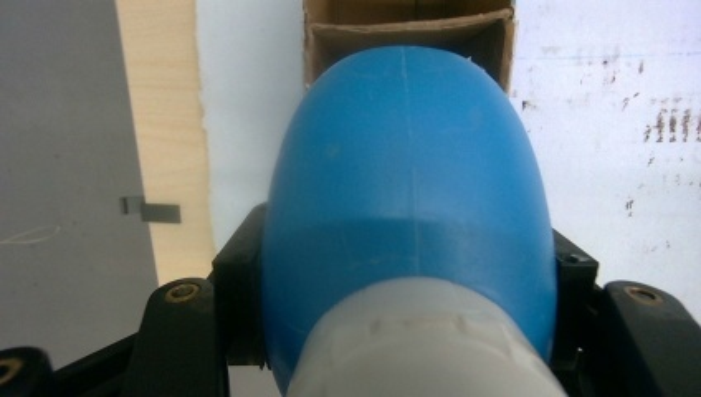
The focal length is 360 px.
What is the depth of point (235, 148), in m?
0.364
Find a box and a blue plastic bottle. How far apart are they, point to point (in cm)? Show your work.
Box: pixel (463, 27), depth ≈ 17.3 cm
Blue plastic bottle: pixel (407, 197), depth ≈ 6.7 cm
Difference across the image ≈ 9.4 cm
Depth difference = 17.3 - 6.7 = 10.6 cm
Total distance = sqrt(difference across the image^2 + depth difference^2) = sqrt(9.4^2 + 10.6^2) = 14.2 cm
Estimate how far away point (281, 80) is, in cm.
34.5
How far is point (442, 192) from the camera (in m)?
0.068
